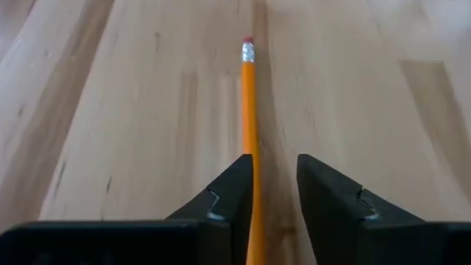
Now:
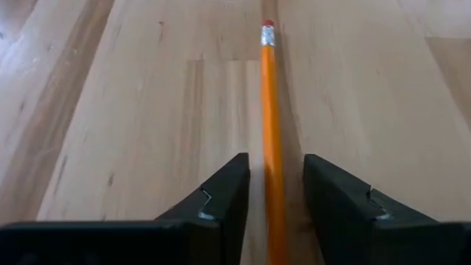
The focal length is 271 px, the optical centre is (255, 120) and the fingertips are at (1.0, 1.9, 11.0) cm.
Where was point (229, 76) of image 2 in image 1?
[221, 89]
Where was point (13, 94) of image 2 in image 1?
[12, 99]
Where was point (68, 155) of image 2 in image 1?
[67, 158]
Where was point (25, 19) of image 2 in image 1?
[22, 24]
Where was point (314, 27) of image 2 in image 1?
[299, 44]
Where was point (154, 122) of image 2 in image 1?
[151, 130]
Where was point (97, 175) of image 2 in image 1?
[95, 179]
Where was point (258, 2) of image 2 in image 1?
[249, 19]
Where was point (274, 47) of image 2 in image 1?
[253, 63]
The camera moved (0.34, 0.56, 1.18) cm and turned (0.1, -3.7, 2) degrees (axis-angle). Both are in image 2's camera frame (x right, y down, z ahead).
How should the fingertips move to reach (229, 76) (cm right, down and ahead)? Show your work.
Same point in image 1: (221, 89)
Lens distortion: small, but the parallax is too slight for a reliable depth
Depth ~ 13.5 cm
Right of the camera = (x - centre x) * depth / focal length = (229 - 255) * 13.5 / 271 = -1.3 cm
Down from the camera = (y - centre y) * depth / focal length = (76 - 120) * 13.5 / 271 = -2.2 cm
From the fingertips = (right, down, depth) - fingertips = (-1.3, -2.2, 13.5) - (1.0, 1.9, 11.0) = (-2.3, -4.1, 2.5) cm
Would the fingertips close on that exact spot? no
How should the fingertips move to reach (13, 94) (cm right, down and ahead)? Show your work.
Same point in image 1: (12, 99)
Lens distortion: small
Without the rotation = (12, 99) rotated by (-0.1, 3.7, -2) degrees = (41, 108)
Disparity in x = 41 - 13 = 28 px
Pixels from centre = 41 - 255 = -214 px
Depth = (focal length * move right - pixels from centre * move ahead) / disparity = (271 * 0.34 - (-214) * 1.18) / 28 = (92.14 - (-252.52)) / 28 = 344.66 / 28 = 12.3 cm
Right of the camera = (x - centre x) * depth / focal length = (13 - 255) * 12.3 / 271 = -11.0 cm
Down from the camera = (y - centre y) * depth / focal length = (94 - 120) * 12.3 / 271 = -1.2 cm
From the fingertips = (right, down, depth) - fingertips = (-11.0, -1.2, 12.3) - (1.0, 1.9, 11.0) = (-12.0, -3.1, 1.3) cm
Would the fingertips close on that exact spot? no
